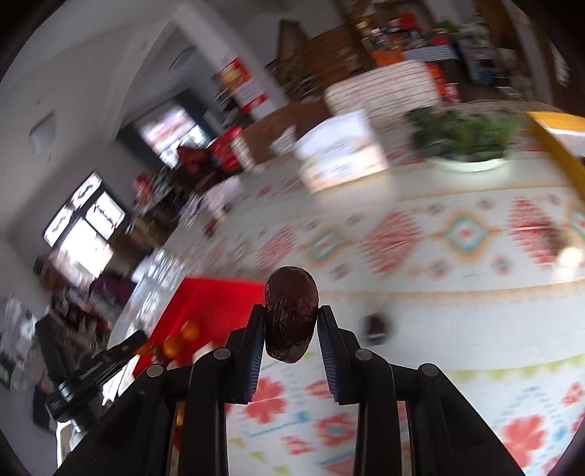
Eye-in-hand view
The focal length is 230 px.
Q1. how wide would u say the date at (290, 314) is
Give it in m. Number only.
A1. 0.026

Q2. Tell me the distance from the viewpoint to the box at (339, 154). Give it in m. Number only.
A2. 0.338

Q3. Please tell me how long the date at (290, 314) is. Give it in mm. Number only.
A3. 52

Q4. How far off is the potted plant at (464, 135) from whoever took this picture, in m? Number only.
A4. 0.206

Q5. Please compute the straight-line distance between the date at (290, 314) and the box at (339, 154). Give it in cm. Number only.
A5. 31.3

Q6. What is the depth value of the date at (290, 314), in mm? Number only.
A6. 105

